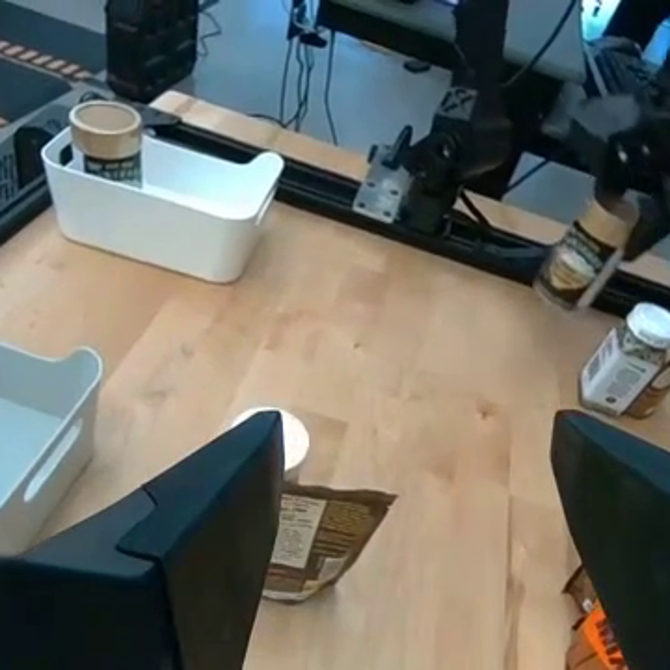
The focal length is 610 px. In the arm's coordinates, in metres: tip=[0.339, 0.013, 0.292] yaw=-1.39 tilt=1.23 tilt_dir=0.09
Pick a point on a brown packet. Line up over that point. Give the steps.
Brown packet: at (330, 518)
Where the gripper would land: below the picture
Error right in the picture ≈ 0.025 m
Error up in the picture ≈ 0.115 m
Picture right, in the arm's axes = (cos(yaw), sin(yaw)) = (cos(-1.39), sin(-1.39)) = (0.180, -0.984)
Picture up, in the arm's axes = (-sin(yaw), cos(yaw)) = (0.984, 0.180)
Move = error right · picture right + error up · picture up = 0.025 · (0.180, -0.984) + 0.115 · (0.984, 0.180) = (0.118, -0.004) m
Target = tip + move = (0.339, 0.013) + (0.118, -0.004) = (0.457, 0.009) m
Distance to move = √(0.118² + (-0.004)²) = 0.118 m
Lined up already (within 0.02 m)? 0.118 ≥ 0.02, so no
